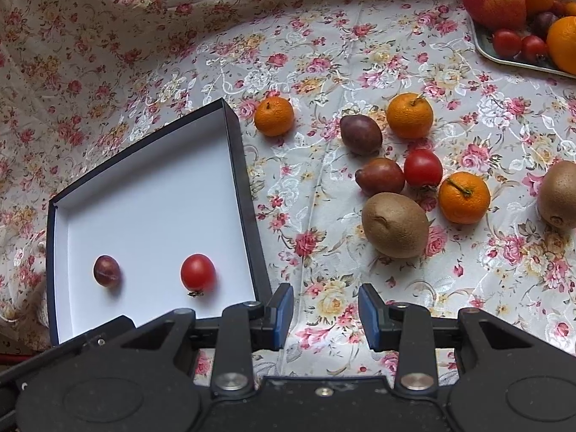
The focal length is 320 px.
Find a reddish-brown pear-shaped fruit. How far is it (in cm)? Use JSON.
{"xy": [379, 177], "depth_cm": 25.1}
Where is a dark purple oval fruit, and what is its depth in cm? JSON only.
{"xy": [360, 135], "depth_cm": 26.8}
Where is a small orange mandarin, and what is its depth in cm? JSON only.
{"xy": [274, 116], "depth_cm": 29.6}
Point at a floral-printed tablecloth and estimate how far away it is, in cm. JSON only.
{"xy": [530, 274], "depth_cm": 22.4}
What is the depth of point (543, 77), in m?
0.273
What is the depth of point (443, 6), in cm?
32.4
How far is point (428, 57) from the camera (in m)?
0.309
